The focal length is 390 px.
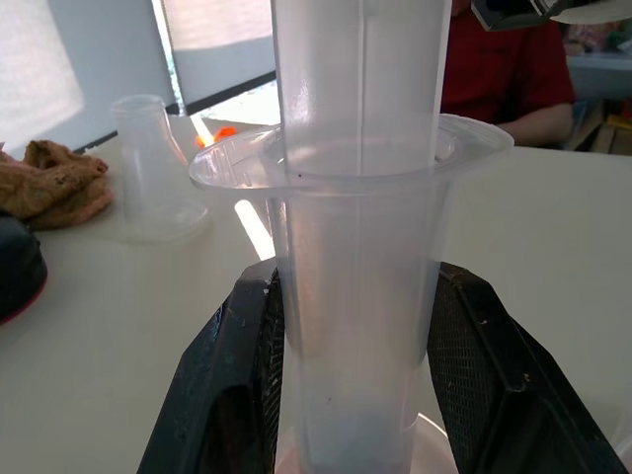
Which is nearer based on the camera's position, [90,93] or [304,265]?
[304,265]

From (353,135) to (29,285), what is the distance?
371 millimetres

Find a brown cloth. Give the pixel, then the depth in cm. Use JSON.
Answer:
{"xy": [59, 184], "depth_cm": 42.3}

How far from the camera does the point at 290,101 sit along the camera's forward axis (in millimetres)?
69

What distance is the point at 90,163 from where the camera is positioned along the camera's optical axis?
475 mm

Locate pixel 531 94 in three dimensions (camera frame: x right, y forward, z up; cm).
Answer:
(48.1, 86.3, 32.1)

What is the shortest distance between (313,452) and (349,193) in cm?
7.5

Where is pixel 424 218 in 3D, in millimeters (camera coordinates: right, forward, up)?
(20, 73, 4)

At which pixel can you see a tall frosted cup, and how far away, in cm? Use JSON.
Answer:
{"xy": [149, 167], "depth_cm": 38.2}

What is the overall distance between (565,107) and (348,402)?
3.265 ft

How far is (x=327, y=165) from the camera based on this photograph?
0.07m

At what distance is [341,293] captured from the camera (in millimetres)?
79

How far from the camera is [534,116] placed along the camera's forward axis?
860 millimetres

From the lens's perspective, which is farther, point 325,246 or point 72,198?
point 72,198

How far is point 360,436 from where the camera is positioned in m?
0.10

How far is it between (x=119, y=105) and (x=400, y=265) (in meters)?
0.37

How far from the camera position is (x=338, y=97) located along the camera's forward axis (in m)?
0.07

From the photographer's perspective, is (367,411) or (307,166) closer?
(307,166)

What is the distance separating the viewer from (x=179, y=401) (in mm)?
61
